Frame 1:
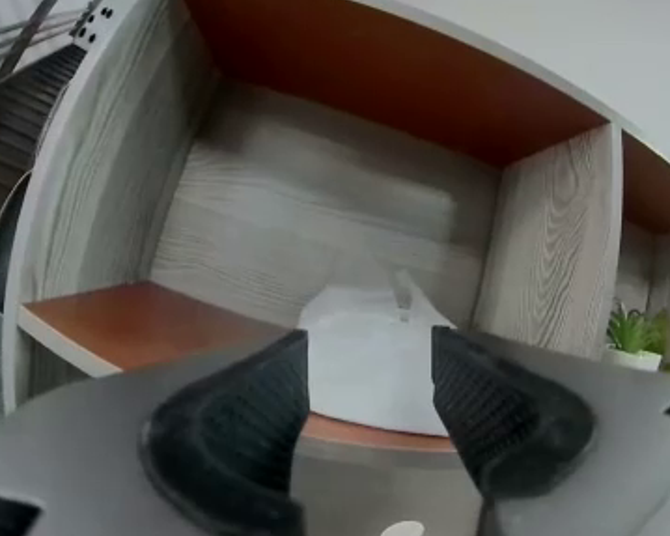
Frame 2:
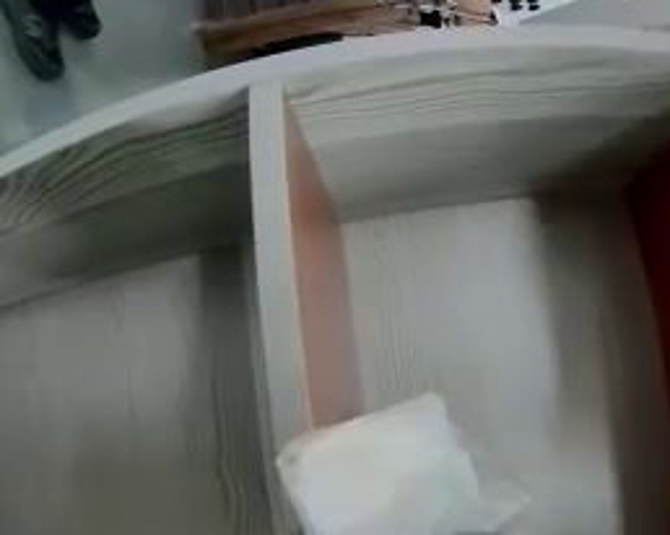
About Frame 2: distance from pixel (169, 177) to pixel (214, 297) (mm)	98
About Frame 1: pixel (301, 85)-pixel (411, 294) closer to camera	pixel (301, 85)
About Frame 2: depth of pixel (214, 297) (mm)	255
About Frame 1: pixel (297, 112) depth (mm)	228
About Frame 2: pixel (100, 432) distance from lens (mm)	243
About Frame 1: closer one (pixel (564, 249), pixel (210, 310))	pixel (564, 249)
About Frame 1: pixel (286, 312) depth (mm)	244
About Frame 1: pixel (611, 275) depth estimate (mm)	123
